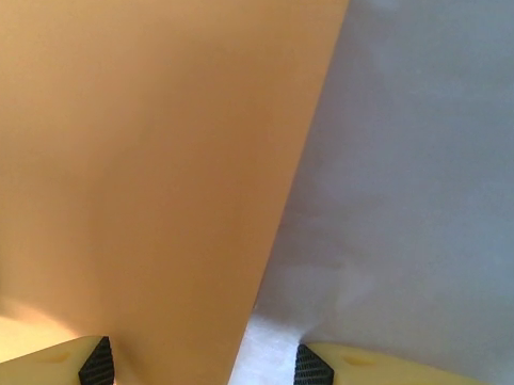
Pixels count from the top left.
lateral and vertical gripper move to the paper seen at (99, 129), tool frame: left: 2.2 centimetres; up: 4.8 centimetres
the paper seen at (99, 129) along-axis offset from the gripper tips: 1.3 centimetres
